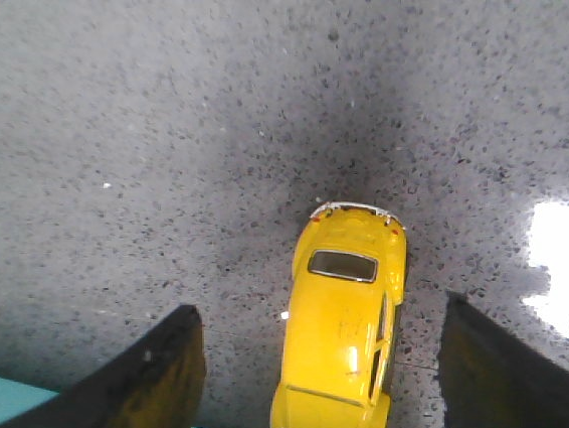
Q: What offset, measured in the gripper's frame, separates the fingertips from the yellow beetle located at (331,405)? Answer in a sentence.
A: The hand-frame displacement from the fingertips to the yellow beetle is 0.2 inches right, 1.9 inches down and 1.6 inches forward.
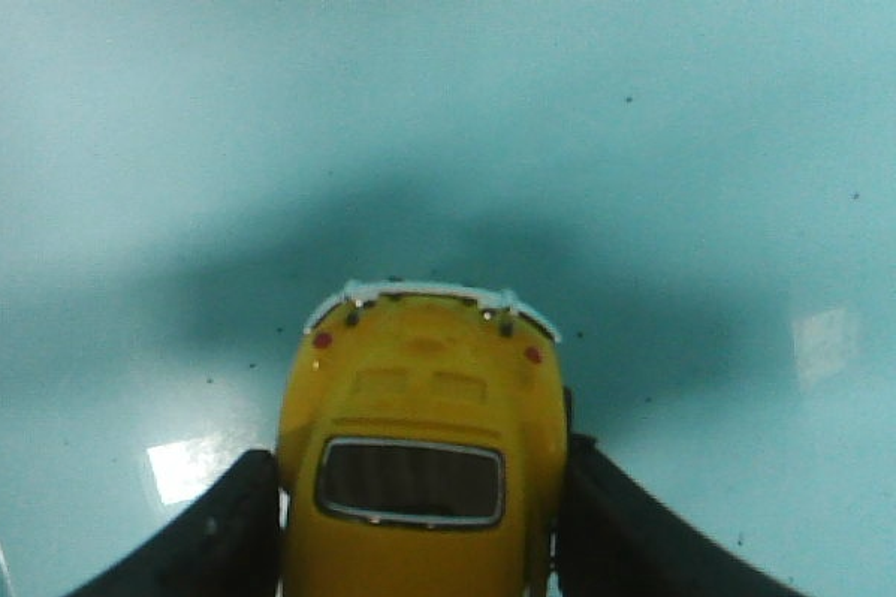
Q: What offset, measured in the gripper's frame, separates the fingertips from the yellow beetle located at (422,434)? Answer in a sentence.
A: The hand-frame displacement from the fingertips to the yellow beetle located at (422,434) is 0.0 inches right, 0.9 inches up and 0.3 inches back.
